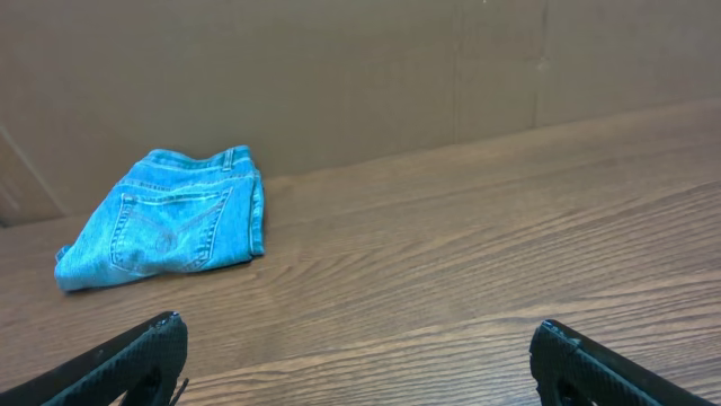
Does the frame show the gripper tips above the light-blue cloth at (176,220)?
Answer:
No.
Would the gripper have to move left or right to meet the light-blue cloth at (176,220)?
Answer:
Left.
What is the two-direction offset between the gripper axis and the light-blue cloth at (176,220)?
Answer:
Left: 23.2 centimetres; down: 14.6 centimetres.
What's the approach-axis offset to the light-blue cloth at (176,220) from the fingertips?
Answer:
32.7 centimetres.
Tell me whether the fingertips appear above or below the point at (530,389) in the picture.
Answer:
Above.
